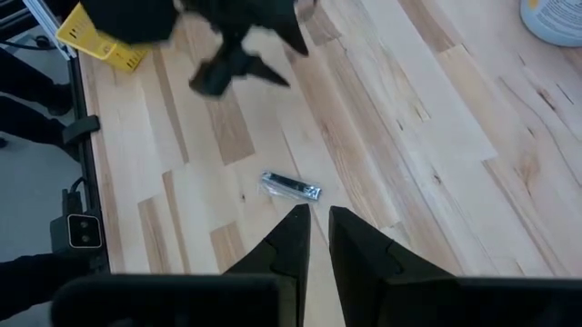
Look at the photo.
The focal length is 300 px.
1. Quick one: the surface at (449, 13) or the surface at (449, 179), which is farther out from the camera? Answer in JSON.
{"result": "surface at (449, 13)"}
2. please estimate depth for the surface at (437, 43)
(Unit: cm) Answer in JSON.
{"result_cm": 38.4}
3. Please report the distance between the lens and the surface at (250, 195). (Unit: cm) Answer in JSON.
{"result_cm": 37.2}
